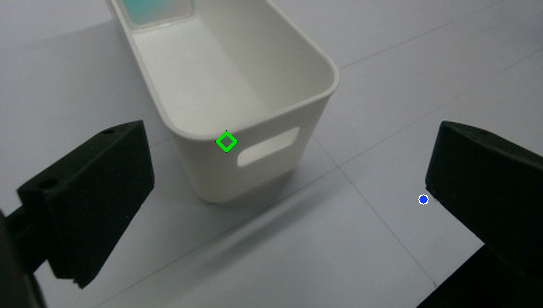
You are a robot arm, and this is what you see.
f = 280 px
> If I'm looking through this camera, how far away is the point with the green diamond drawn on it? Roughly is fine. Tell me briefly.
About 0.13 m.
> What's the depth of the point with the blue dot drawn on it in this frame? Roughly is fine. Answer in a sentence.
The depth is 0.22 m.
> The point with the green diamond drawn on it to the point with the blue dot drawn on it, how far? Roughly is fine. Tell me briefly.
Just about 0.18 m.
